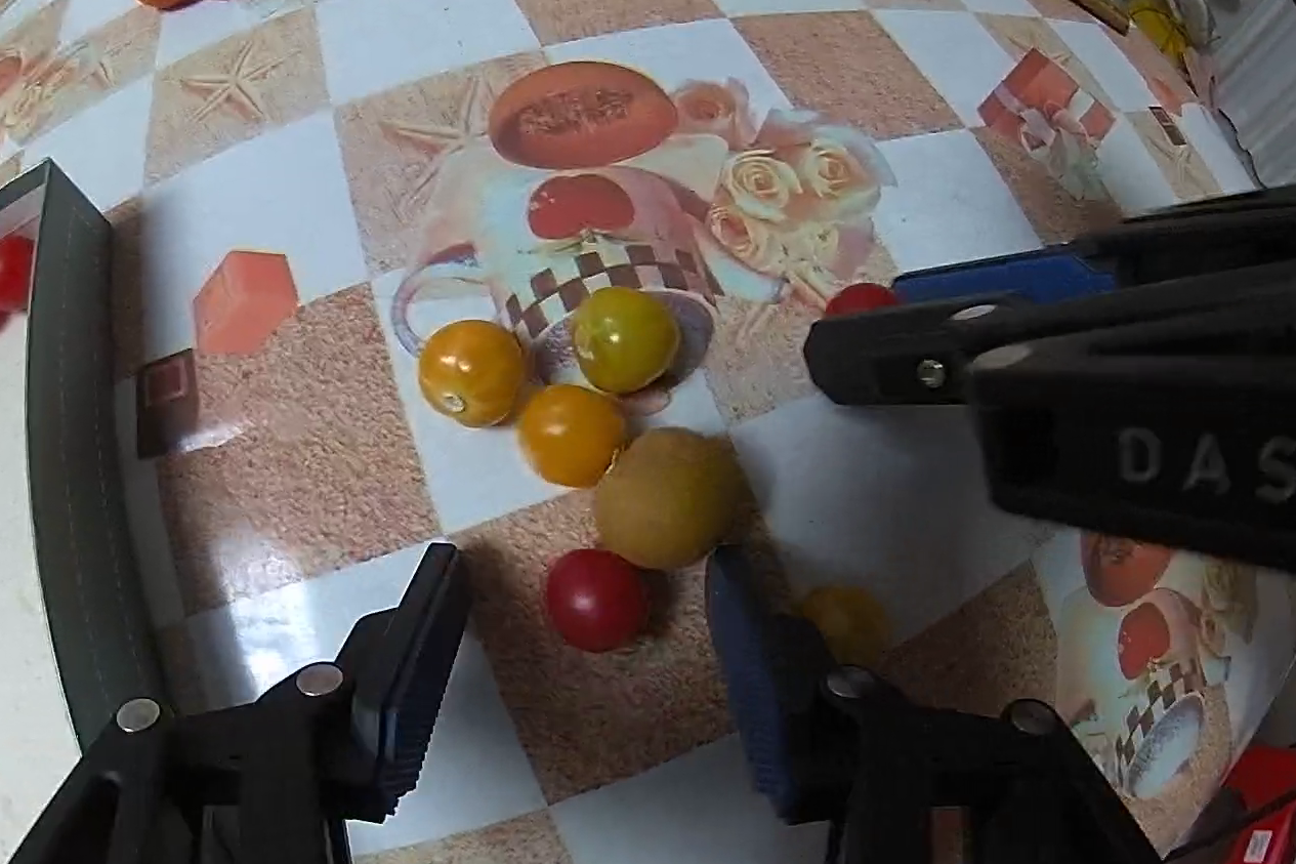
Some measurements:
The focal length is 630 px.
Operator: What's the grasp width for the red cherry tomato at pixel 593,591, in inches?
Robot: Roughly 0.7 inches
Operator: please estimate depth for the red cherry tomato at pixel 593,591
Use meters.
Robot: Roughly 0.111 meters
